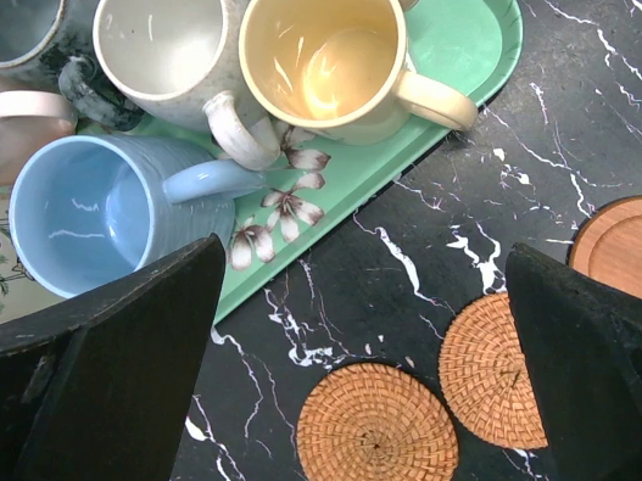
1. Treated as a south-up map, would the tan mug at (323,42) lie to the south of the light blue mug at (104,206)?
Yes.
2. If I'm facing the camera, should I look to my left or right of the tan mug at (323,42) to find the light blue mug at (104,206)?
Right.
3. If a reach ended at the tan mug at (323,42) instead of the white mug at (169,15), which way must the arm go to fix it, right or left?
Left.
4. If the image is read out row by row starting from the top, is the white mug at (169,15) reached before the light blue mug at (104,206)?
Yes.
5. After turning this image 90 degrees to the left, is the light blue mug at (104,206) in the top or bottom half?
Bottom.
